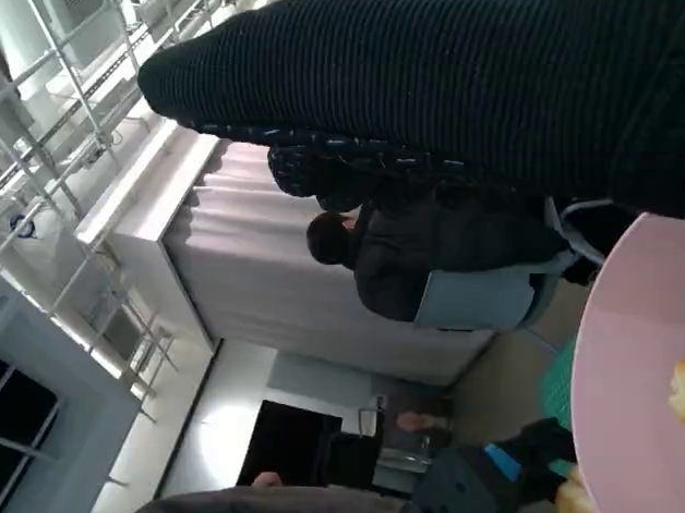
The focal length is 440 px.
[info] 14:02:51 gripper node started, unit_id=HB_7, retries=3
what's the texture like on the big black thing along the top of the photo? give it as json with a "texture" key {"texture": "ribbed, with fine parallel ridges"}
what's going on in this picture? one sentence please it's a sideways view of a room with a person in dark clothes sitting on a chair near a long pale curtain, with a metal grid up by the ceiling and part of a pink surface close to the camera.
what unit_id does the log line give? the unit_id in the log is HB_7.
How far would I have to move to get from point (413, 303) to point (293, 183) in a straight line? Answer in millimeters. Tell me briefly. roughly 1207mm
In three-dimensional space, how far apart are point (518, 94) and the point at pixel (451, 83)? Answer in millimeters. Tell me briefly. Close to 9mm.
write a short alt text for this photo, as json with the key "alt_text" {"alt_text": "a tilted indoor view with a seated person, a pale curtain, a ceiling grid and a pink surface in the foreground"}
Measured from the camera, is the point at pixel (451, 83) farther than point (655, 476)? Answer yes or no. No
